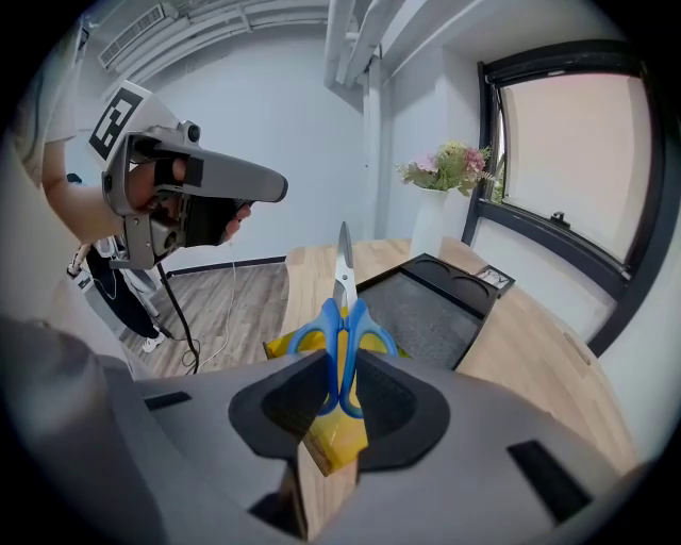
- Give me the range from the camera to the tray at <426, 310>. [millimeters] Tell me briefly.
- Seen from the camera, the tray at <426, 310> lies at a depth of 253 millimeters.
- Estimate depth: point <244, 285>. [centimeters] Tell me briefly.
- Point <244, 285> appears at a camera distance of 160.5 centimeters.
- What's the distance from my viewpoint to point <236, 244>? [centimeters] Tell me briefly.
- The camera is separated from point <236, 244> by 173.0 centimeters.
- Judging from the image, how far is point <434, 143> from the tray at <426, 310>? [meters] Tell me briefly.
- The straight-line distance between point <434, 143> and the tray at <426, 310> is 0.966 meters.
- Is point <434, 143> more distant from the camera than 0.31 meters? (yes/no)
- yes
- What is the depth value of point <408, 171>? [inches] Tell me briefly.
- Point <408, 171> appears at a camera distance of 14.9 inches.
